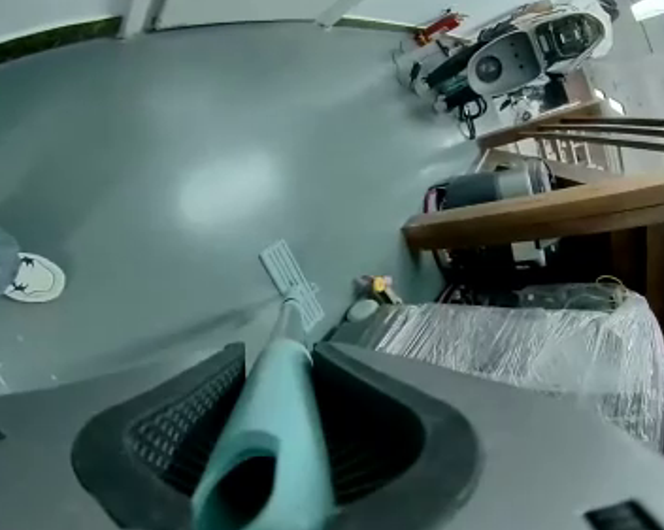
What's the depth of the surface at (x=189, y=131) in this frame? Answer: About 0.89 meters
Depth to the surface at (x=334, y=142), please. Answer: About 1.45 meters
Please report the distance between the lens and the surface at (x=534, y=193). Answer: About 1.59 meters
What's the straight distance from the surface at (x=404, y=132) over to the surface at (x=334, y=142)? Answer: About 0.83 meters
